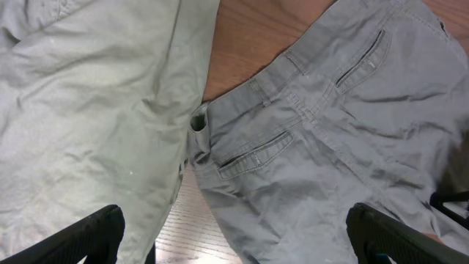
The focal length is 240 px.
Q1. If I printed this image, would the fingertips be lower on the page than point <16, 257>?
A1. no

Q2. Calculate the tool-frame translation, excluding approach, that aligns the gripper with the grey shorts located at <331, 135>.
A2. right 0.158 m / down 0.107 m

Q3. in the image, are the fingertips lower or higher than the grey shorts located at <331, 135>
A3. lower

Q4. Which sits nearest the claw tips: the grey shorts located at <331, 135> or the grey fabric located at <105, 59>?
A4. the grey fabric

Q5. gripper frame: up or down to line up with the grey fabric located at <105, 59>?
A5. up

